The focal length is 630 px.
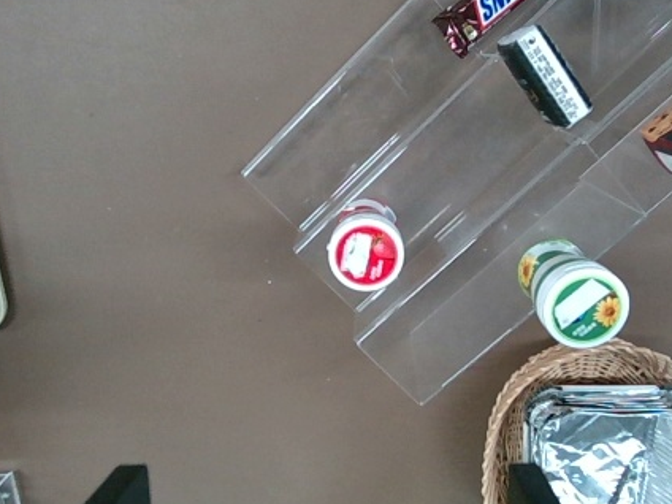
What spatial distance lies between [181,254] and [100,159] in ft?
0.372

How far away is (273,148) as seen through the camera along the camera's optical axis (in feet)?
1.903

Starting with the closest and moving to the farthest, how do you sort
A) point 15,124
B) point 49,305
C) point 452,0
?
point 452,0
point 15,124
point 49,305

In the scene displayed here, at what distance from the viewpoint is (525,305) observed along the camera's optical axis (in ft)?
1.653

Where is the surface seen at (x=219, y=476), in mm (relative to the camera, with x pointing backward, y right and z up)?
(-687, -125, -242)

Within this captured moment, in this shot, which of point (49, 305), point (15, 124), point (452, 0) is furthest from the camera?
point (49, 305)

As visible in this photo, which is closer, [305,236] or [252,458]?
[305,236]

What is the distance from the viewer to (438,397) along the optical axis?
64.3 centimetres

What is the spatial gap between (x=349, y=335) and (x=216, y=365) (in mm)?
141

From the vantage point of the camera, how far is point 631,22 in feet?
1.774

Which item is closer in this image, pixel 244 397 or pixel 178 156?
pixel 178 156

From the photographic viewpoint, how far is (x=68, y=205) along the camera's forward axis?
2.011 ft

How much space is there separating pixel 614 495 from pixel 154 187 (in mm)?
529

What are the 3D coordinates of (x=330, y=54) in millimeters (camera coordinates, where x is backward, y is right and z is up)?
(-561, -5, 176)

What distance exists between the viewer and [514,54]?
41.1 centimetres

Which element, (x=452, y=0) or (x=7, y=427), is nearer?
(x=452, y=0)

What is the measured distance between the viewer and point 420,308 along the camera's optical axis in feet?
1.868

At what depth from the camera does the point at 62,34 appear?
1.865 feet

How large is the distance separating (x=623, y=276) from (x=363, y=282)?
1.041ft

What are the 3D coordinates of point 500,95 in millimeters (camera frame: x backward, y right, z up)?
(-561, 148, 141)

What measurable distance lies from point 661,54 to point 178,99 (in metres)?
0.431

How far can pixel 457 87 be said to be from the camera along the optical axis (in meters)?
0.555

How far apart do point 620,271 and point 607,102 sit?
16.5 centimetres
